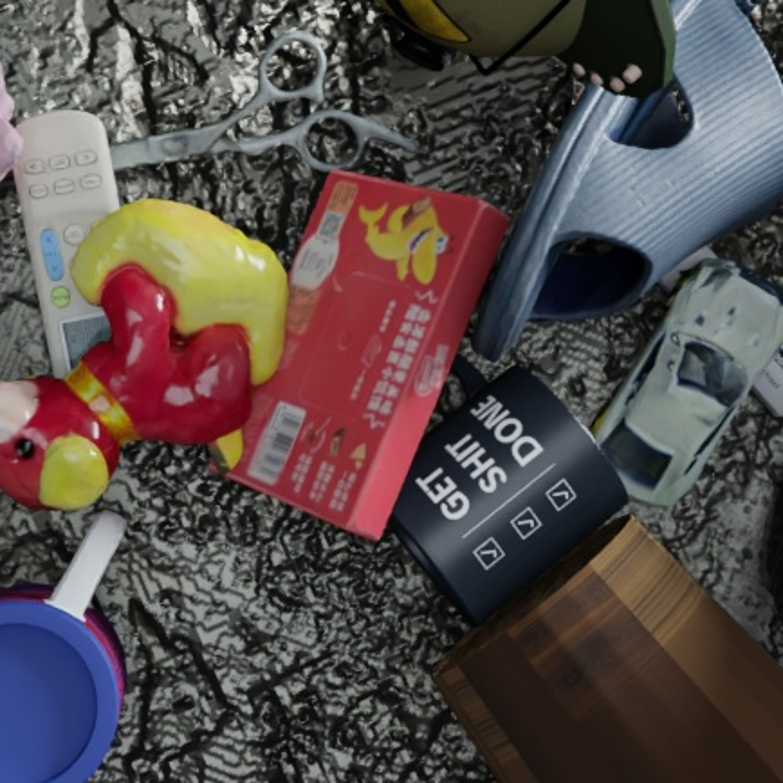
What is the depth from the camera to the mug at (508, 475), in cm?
65.7
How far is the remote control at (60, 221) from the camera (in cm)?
66.0
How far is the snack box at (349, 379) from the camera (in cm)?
64.4
